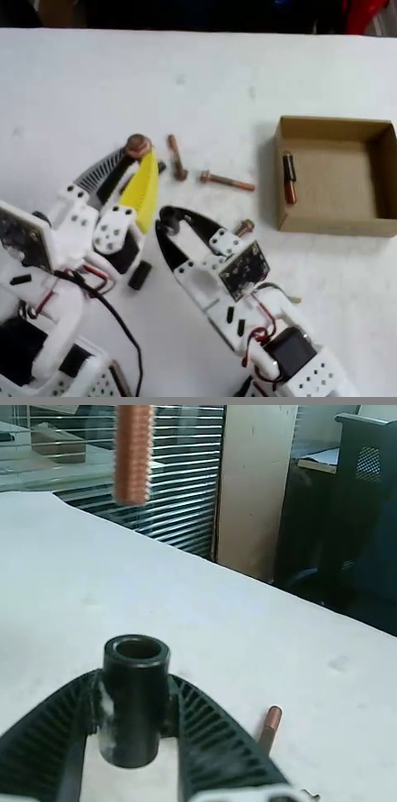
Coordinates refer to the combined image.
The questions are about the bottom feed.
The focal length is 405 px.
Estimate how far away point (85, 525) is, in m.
0.627
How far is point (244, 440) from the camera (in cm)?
104.2
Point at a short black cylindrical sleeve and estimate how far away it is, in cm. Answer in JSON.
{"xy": [136, 671], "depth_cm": 11.9}
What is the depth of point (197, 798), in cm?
7.9
